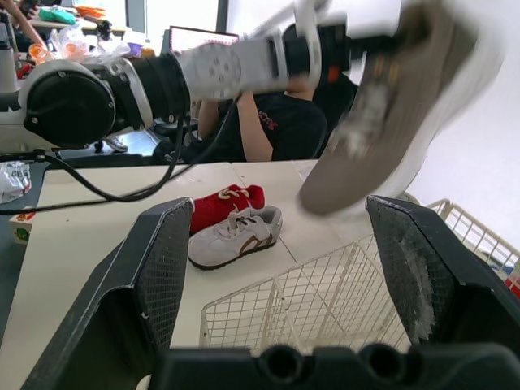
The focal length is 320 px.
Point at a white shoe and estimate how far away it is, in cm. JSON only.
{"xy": [249, 231], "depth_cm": 49.2}
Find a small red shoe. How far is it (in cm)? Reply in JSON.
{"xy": [214, 207], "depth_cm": 54.8}
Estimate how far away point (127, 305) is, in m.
0.061
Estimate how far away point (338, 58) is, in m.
0.315
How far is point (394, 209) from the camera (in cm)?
8.4
